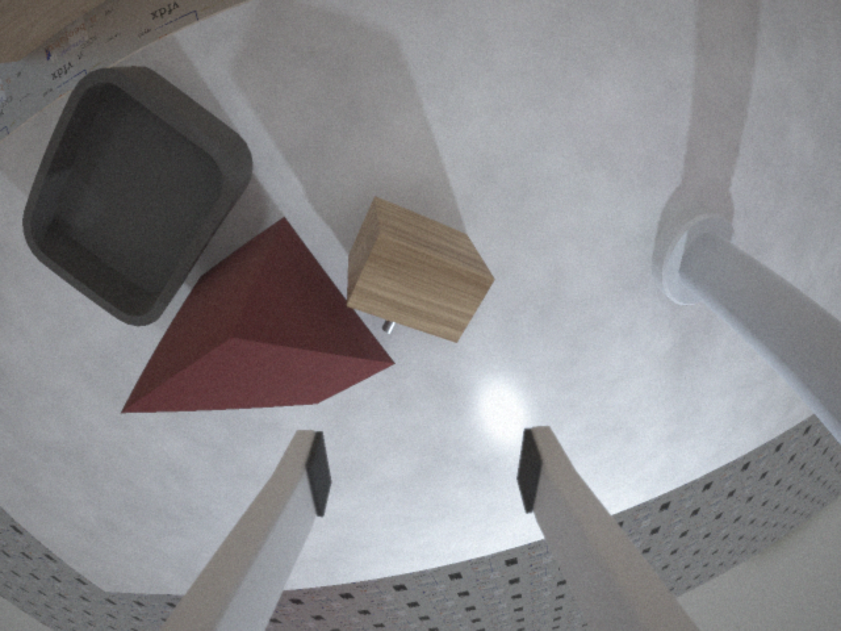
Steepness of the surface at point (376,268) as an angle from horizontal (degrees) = 0
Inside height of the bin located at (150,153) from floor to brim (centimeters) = 3.5
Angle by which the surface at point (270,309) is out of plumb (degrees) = 0
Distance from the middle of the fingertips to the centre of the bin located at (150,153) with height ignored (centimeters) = 17.2
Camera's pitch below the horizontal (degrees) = 58
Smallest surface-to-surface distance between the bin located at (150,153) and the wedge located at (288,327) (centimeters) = 0.8
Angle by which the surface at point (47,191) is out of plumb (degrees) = 1
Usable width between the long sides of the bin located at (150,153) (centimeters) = 11.3
